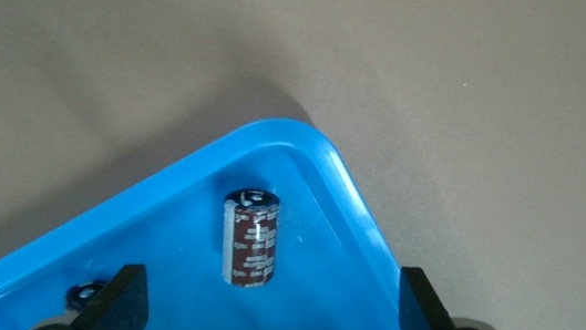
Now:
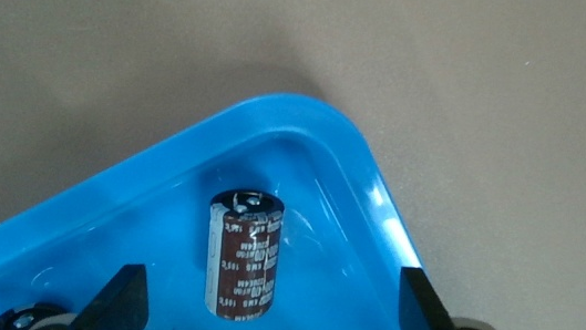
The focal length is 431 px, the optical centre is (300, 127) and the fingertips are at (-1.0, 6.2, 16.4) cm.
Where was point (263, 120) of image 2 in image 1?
[259, 137]
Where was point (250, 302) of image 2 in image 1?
[256, 273]
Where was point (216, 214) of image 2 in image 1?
[228, 208]
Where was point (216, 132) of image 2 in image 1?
[226, 148]
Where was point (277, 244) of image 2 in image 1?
[275, 229]
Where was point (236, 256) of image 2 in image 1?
[244, 238]
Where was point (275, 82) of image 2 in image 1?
[267, 107]
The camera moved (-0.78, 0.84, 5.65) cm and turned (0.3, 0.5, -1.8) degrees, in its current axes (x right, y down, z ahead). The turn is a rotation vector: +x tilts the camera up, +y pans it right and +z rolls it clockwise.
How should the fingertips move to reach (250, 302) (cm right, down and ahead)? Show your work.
Match in image 1: (256, 273)
Lens distortion: small
Corrected for the turn = (256, 273) rotated by (-0.3, -0.5, 1.8) degrees = (248, 274)
Disparity in y = 274 - 302 = -28 px
Pixels from centre = 274 - 127 = 147 px
Depth = (focal length × move down - pixels from centre × move ahead) / disparity = (431 × 0.84 - 147 × 5.65) / (-28) = (362.04 - 830.55) / (-28) = -468.51 / (-28) = 16.7 cm
Right of the camera = (x - centre x) × depth / focal length = (250 - 300) × 16.7 / 431 = -1.9 cm
Down from the camera = (y - centre y) × depth / focal length = (302 - 127) × 16.7 / 431 = 6.8 cm
Offset = (right, down, depth) - fingertips = (-1.9, 6.8, 16.7) - (-1.0, 6.2, 16.4) = (-0.9, 0.6, 0.3) cm
If I closed now, would that point be between the fingertips? yes
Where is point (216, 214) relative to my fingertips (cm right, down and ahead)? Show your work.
Match in image 1: (228, 208)
Lens distortion: small
Corrected for the turn = (228, 208) rotated by (-0.3, -0.5, 1.8) degrees = (222, 208)
Disparity in x = 222 - 216 = 6 px, too small to triangulate
Depth ≈ 16.5 cm
Right of the camera = (x - centre x) × depth / focal length = (216 - 300) × 16.5 / 431 = -3.2 cm
Down from the camera = (y - centre y) × depth / focal length = (214 - 127) × 16.5 / 431 = 3.3 cm
Offset = (right, down, depth) - fingertips = (-3.2, 3.3, 16.5) - (-1.0, 6.2, 16.4) = (-2.2, -2.9, 0.1) cm
If I closed now, would that point be between the fingertips? no
